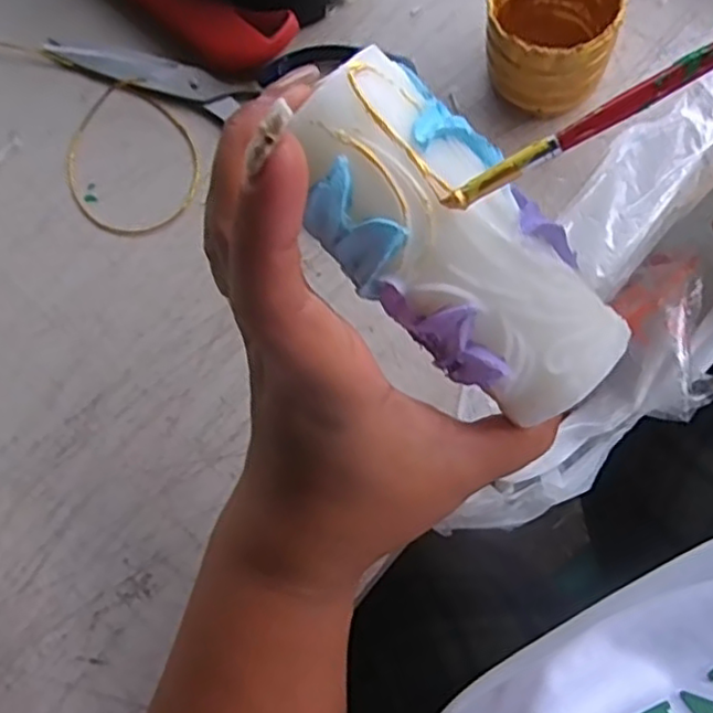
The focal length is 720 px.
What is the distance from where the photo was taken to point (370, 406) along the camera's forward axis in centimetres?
20.2

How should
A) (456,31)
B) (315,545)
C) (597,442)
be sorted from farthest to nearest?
(597,442), (456,31), (315,545)

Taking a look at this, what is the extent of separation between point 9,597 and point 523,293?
260mm

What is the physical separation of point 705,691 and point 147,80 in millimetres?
357

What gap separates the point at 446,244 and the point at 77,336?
216 millimetres

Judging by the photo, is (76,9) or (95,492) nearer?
(95,492)

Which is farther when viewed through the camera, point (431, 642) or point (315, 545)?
point (431, 642)

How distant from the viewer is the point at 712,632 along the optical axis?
0.21m

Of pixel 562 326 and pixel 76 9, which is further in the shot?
pixel 76 9

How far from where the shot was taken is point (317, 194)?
195mm

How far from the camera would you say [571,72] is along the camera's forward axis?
0.30 m

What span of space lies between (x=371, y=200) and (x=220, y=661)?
15.5 centimetres

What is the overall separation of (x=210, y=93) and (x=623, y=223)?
8.18 inches

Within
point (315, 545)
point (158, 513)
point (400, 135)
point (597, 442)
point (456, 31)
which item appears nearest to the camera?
point (400, 135)

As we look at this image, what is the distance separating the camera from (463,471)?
0.22m

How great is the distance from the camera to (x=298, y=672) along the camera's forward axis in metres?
0.23

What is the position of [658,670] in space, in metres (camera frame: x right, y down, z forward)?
(0.094, 0.098, 0.209)

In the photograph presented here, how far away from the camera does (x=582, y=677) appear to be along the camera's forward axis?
0.21 m

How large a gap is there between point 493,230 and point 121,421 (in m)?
0.21

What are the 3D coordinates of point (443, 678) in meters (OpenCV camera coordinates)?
(0.056, 0.204, 0.439)

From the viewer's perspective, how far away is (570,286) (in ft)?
0.68

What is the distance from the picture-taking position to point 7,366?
34.6cm

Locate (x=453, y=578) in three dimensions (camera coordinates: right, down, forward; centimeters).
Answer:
(6.8, 15.4, 48.3)
